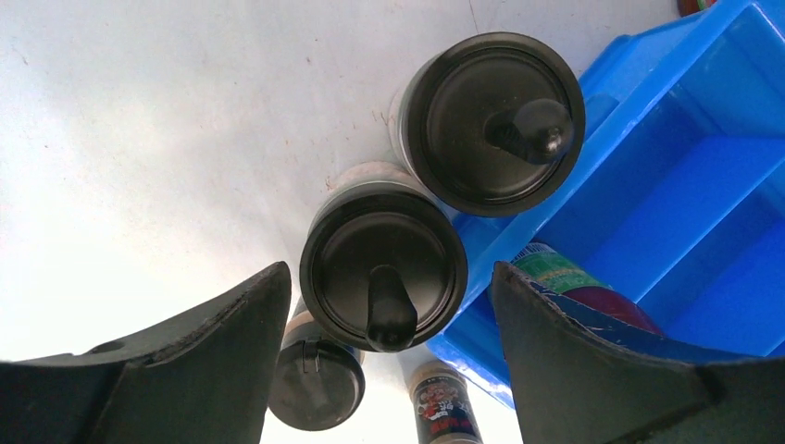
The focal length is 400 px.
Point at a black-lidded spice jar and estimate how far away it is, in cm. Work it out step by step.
Pixel: (437, 386)
Edges: (414, 410), (468, 400)
Size in the image = sqrt((468 - 414)**2 + (410 - 400)**2) = 55 px
True size ~ 3.4 cm
Depth = focal length * true size / size in the image = 400 * 3.4 / 55 = 24.7 cm
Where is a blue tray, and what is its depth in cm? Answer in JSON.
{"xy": [663, 215], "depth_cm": 23.0}
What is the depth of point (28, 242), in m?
0.240
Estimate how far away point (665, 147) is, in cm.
24.5
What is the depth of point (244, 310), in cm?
10.3
